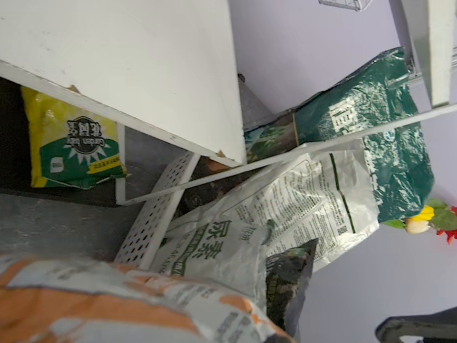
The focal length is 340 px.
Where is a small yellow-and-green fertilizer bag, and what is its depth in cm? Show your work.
Pixel: (74, 142)
Edges: (30, 140), (117, 131)
Span in the image = sqrt((117 - 30)^2 + (140 - 131)^2) = 87 px
Physical span: about 8.8 cm
Depth = focal length * physical span / span in the image = 340 * 8.8 / 87 = 34.4 cm
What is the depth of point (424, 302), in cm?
68.2
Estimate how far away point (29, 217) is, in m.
0.301
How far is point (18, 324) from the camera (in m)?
0.080
